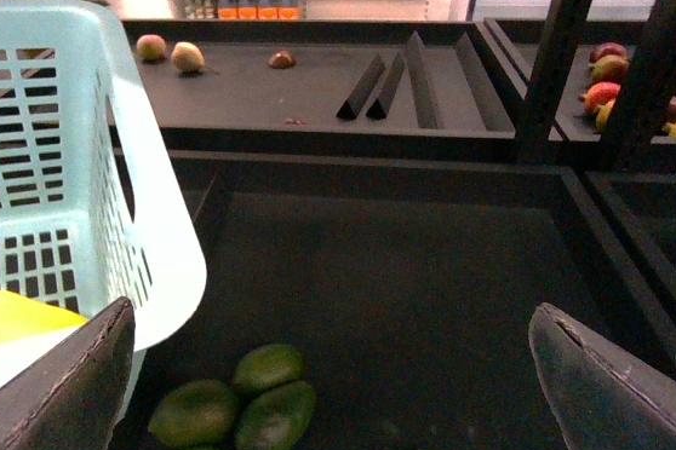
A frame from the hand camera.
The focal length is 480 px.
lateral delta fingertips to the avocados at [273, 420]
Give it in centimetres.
2.7cm to the left
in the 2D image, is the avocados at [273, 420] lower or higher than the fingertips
Lower
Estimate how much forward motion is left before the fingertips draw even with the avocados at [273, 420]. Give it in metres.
Approximately 0.220m
